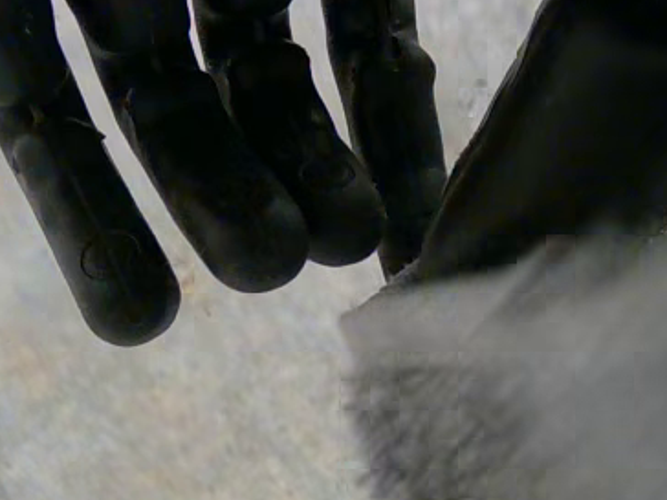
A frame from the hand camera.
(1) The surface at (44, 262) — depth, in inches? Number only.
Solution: 24.2
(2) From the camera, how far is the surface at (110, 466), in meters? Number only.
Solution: 0.619
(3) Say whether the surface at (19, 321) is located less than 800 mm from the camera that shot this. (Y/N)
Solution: Y
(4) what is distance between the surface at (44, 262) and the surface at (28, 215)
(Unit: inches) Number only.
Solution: 1.6
